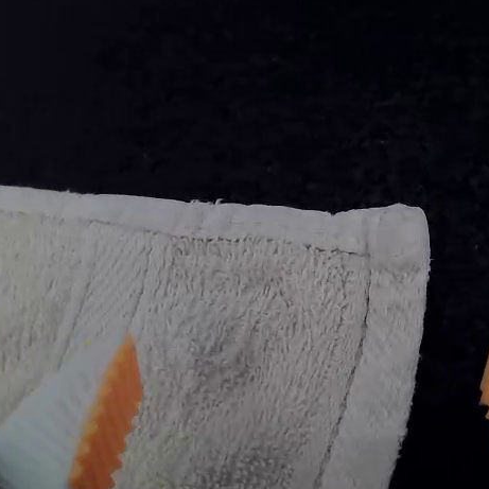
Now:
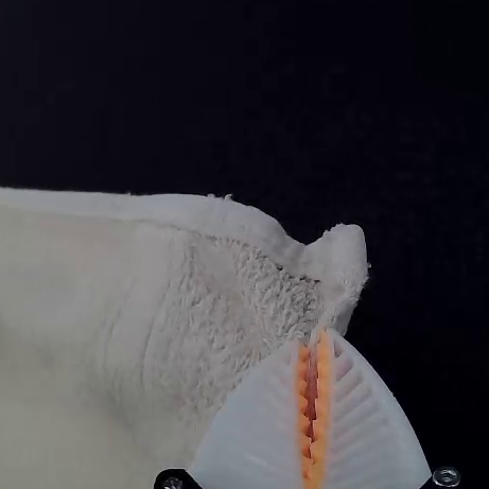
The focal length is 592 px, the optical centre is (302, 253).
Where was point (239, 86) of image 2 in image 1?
[45, 41]
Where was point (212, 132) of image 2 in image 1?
[9, 102]
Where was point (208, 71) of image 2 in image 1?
[18, 31]
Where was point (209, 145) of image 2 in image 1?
[4, 120]
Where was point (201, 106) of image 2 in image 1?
[3, 73]
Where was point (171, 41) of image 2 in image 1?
out of view
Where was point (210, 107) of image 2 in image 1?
[12, 73]
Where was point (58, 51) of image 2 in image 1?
out of view
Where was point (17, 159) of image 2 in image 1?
out of view
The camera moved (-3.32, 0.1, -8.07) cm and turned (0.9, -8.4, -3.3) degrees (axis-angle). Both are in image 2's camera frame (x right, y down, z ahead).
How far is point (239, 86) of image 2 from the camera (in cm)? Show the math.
In image 1: (45, 41)
Lens distortion: too large to triangulate
Estimated depth: about 28.6 cm
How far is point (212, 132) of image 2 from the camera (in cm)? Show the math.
In image 1: (9, 102)
Lens distortion: too large to triangulate
Estimated depth: about 28.0 cm
